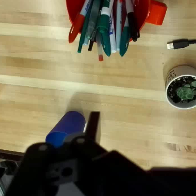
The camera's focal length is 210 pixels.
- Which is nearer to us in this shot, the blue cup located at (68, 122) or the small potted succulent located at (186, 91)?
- The small potted succulent
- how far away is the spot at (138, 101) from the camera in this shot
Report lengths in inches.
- 20.0 in
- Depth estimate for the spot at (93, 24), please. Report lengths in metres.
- 0.346 m
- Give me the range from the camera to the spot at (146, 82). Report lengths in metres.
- 0.476 m
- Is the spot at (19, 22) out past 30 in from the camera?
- Nope
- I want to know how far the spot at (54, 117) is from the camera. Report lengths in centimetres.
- 60.1 cm
